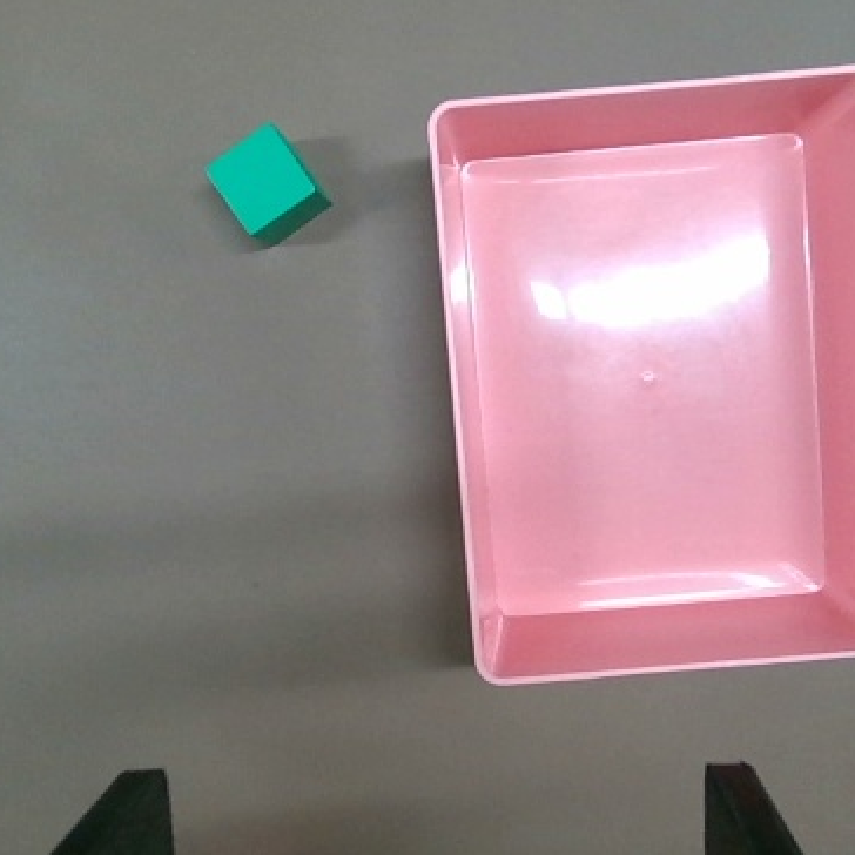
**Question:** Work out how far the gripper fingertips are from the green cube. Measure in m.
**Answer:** 0.449 m

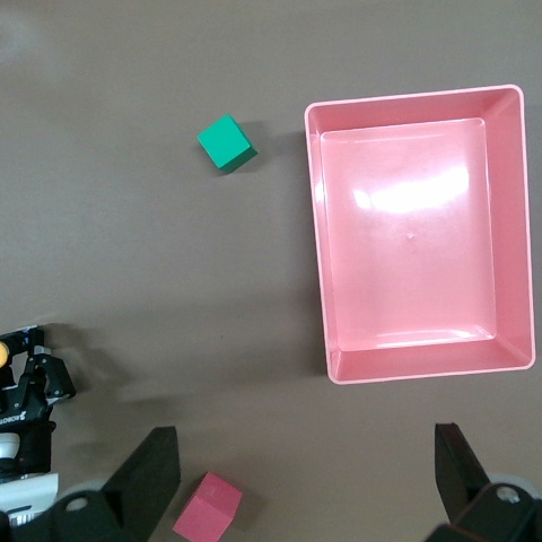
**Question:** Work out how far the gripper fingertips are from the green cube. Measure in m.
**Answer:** 0.447 m

